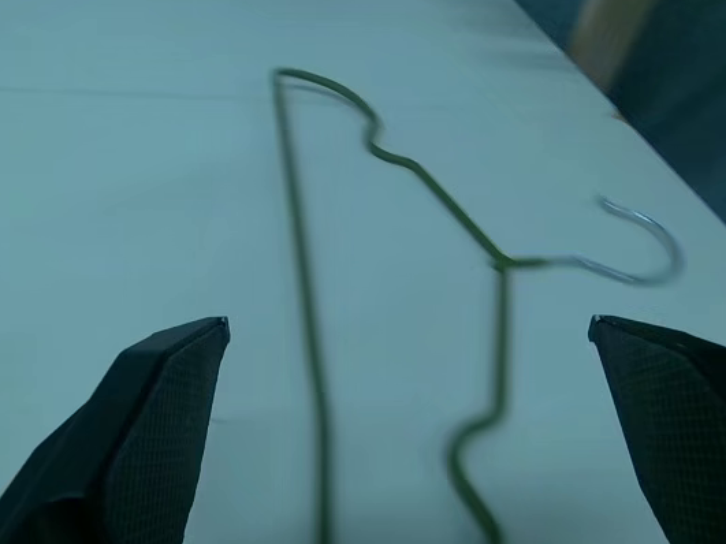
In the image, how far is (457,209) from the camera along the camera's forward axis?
0.829ft

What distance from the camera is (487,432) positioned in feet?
0.536

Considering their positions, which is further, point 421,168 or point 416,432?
point 421,168

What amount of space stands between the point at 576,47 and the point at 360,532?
1.490ft

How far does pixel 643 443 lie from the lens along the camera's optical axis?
0.086 m

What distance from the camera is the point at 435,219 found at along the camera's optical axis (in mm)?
245

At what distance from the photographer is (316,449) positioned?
154 millimetres

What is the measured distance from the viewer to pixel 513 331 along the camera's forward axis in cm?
19.8

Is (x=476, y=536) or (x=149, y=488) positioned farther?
(x=476, y=536)

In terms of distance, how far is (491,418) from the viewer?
0.167 metres

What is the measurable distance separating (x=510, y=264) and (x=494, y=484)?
0.103 meters

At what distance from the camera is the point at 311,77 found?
32.2 cm

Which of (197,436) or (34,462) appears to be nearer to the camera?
(34,462)

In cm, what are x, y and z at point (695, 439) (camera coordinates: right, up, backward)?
(4.5, -2.3, -7.3)

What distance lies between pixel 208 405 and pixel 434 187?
7.53 inches

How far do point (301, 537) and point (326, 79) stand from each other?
261 millimetres

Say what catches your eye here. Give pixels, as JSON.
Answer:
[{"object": "wire hanger", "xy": [502, 264]}]

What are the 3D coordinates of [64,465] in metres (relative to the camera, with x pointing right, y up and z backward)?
(-0.034, -0.022, -0.060)
